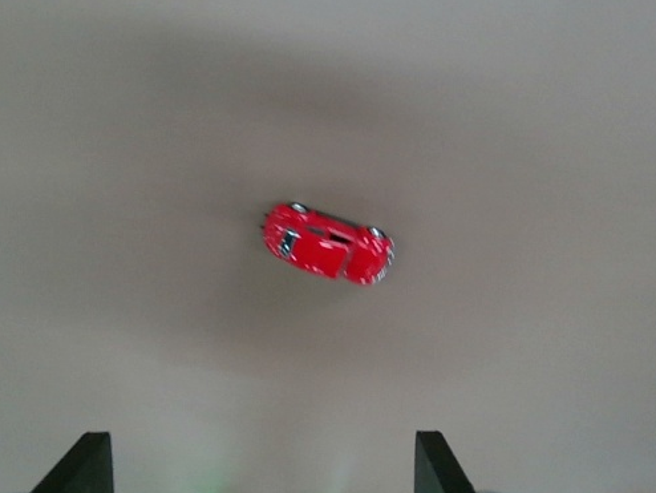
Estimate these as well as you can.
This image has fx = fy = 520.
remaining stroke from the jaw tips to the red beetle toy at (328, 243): 182mm
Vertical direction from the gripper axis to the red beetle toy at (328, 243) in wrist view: Up
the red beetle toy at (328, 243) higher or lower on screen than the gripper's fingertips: Higher
